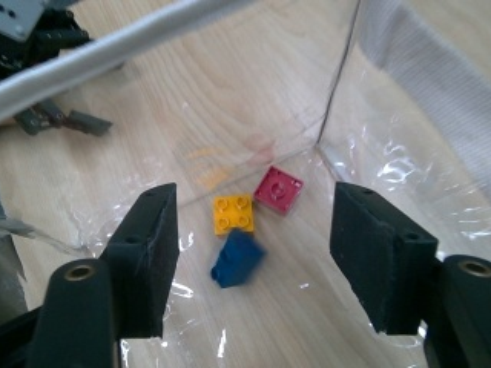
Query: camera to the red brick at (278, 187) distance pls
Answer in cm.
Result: 28.3 cm.
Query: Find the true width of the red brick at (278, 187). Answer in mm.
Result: 31 mm.
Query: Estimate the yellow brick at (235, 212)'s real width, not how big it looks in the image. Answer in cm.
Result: 3.2 cm.
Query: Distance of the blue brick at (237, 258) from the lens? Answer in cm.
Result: 25.6 cm.
